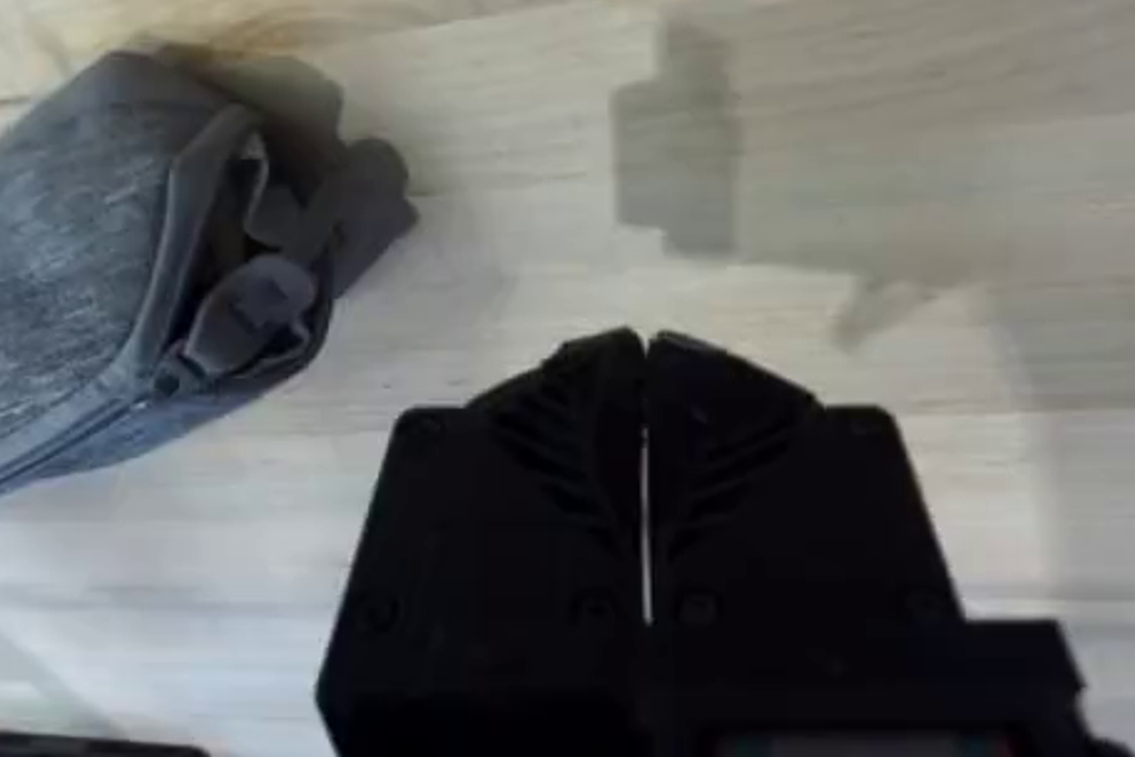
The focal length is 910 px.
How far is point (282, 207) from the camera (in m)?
0.229
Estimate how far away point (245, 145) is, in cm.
21.6
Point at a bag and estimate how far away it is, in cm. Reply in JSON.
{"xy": [93, 292], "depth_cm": 19.9}
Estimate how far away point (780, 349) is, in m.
0.262
